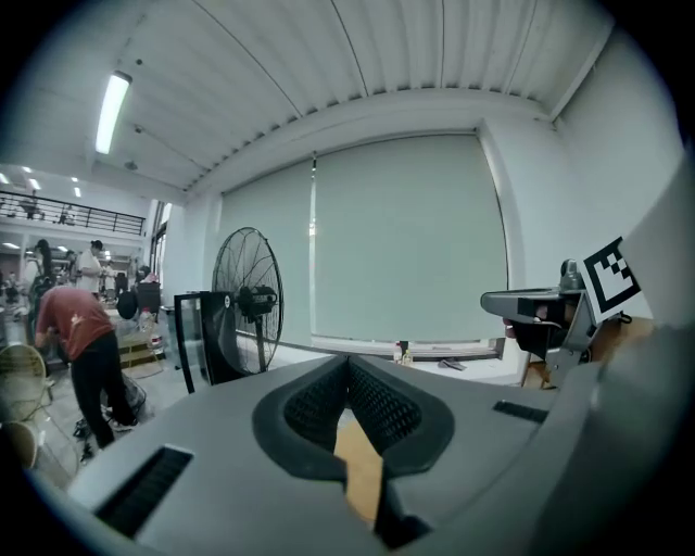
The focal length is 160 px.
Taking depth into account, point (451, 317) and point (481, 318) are 29 centimeters apart.
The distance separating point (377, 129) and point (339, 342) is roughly 239 centimeters.
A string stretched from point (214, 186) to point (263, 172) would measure 104 centimeters.
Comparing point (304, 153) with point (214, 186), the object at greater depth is point (214, 186).
